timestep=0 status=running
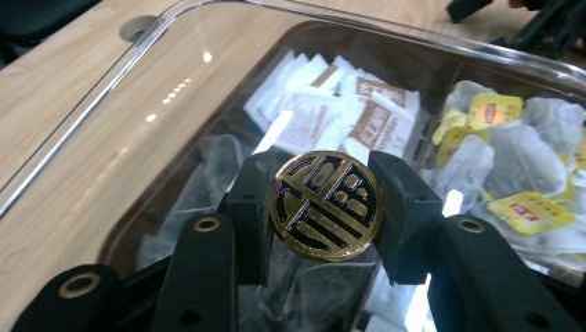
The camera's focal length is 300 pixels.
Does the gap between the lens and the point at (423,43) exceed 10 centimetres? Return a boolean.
true
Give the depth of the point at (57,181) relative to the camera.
about 24.4 centimetres
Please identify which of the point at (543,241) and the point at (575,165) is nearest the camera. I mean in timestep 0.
the point at (543,241)
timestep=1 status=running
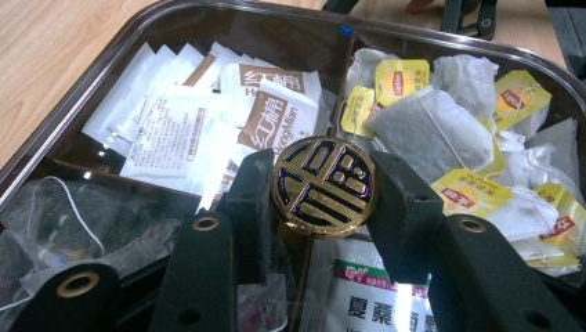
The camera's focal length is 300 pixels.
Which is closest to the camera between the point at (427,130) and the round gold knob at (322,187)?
the round gold knob at (322,187)
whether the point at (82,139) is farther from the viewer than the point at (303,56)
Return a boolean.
false
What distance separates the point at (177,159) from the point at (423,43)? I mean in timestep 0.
about 19.1 centimetres
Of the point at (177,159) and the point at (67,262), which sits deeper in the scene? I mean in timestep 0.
the point at (67,262)
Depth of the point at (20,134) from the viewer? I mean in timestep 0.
about 27.2 centimetres
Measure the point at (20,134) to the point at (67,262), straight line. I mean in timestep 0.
about 14.5 centimetres
